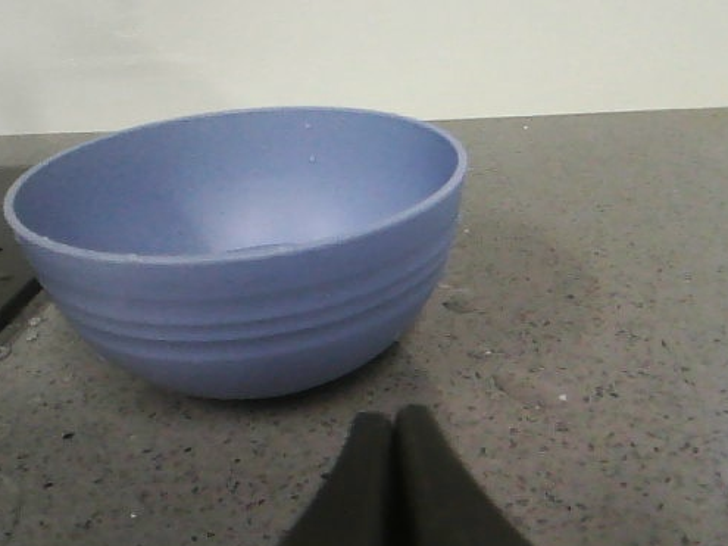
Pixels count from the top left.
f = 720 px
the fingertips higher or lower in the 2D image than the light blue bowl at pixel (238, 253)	lower
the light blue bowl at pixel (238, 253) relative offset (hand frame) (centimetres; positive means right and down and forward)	[-3.9, -1.0, +7.3]
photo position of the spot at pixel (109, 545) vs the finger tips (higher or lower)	lower
